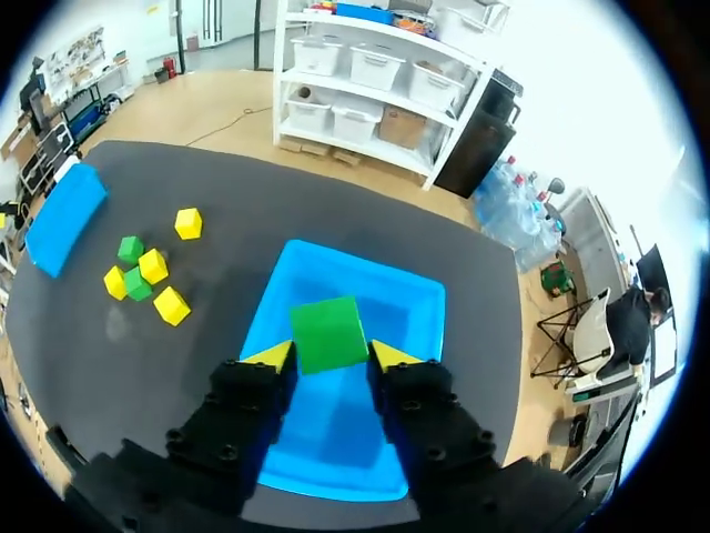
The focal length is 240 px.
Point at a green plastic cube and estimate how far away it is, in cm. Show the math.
Position in the image: (330, 334)
Edges: (294, 343), (361, 327)
Span in the image = √((361 - 294)² + (343 - 327)²) = 69 px
True span ≈ 3.5 cm
Distance = focal length · true span / span in the image = 240 · 3.5 / 69 = 12.2 cm
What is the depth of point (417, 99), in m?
1.027
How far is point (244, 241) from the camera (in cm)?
29.6
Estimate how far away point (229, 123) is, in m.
1.582
